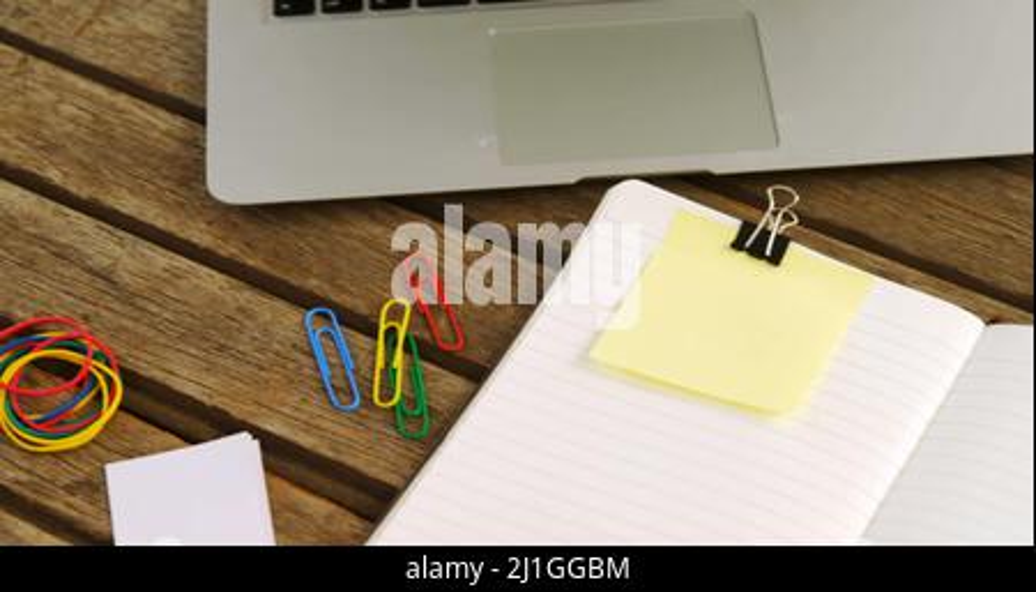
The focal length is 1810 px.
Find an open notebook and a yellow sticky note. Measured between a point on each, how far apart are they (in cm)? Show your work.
Open notebook: at (730, 464), depth ≈ 60.4 cm
Yellow sticky note: at (733, 319), depth ≈ 62.7 cm
Offset in the image plane ≈ 4.8 cm
Depth offset = 62.7 - 60.4 = 2.3 cm
Distance = √(offset in the image plane² + depth offset²) = √(4.8² + 2.3²) = 5.3 cm
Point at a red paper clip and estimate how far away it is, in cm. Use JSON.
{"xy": [438, 300], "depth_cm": 65.6}
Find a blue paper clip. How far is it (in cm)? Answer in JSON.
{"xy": [323, 358], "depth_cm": 64.1}
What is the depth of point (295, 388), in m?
0.64
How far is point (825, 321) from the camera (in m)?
0.62
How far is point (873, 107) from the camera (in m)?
0.66
